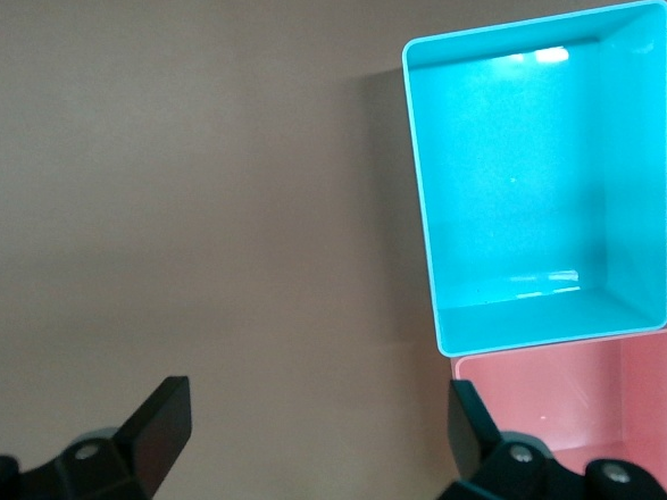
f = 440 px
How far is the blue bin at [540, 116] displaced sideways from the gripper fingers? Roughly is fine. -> 23 centimeters to the right
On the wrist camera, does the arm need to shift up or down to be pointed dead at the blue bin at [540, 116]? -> up
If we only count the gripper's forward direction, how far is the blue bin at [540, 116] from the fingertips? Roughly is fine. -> ~35 centimeters
